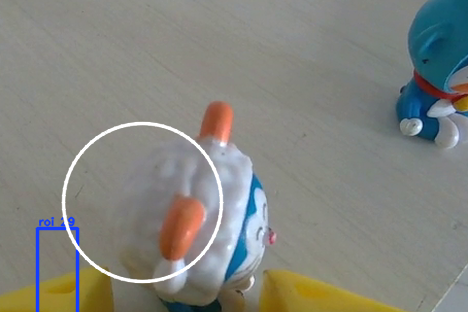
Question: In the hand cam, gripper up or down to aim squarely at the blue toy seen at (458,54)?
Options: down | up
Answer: up

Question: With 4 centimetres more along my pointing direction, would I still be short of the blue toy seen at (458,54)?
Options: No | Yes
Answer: No

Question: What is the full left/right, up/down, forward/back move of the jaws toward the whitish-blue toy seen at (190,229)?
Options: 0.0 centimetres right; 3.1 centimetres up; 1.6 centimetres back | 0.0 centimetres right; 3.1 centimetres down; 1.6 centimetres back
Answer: 0.0 centimetres right; 3.1 centimetres up; 1.6 centimetres back

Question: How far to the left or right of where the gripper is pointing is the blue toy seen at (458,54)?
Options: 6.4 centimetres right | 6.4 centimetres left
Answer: 6.4 centimetres right

